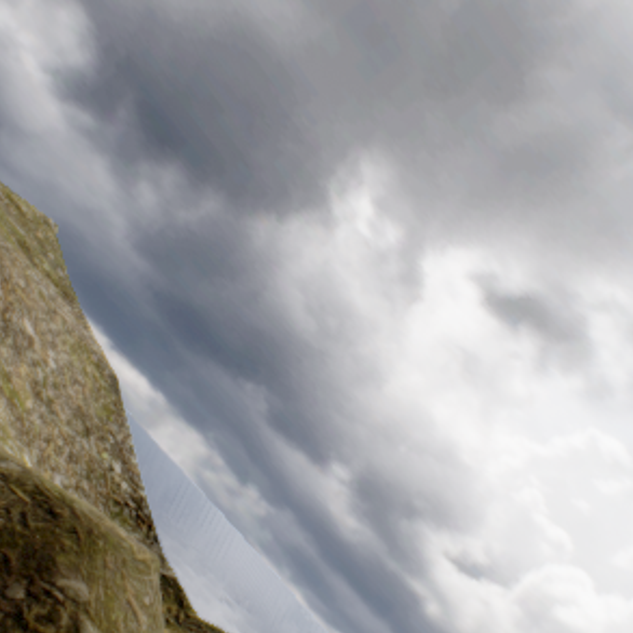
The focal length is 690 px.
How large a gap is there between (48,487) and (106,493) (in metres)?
26.3

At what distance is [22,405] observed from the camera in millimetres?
43770

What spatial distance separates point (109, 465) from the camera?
53484 millimetres

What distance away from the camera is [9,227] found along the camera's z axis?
67.4 meters

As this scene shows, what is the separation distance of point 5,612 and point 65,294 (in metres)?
56.7

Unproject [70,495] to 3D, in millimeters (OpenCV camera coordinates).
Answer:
(-10202, 7384, 27496)

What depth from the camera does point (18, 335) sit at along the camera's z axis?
47383 mm

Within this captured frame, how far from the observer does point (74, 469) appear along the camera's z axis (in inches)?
1897

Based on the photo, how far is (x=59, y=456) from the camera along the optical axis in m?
47.1

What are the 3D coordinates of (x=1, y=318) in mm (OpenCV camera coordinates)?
(-21486, 272, 45665)

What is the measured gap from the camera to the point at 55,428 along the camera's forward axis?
48044mm

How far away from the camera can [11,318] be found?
4748cm

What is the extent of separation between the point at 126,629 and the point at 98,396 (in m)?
37.3

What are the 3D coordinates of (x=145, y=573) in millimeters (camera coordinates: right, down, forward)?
(-6736, 9988, 26014)

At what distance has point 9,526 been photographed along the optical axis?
22.3 meters

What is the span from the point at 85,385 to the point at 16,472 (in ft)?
104

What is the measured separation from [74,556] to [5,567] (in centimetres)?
251
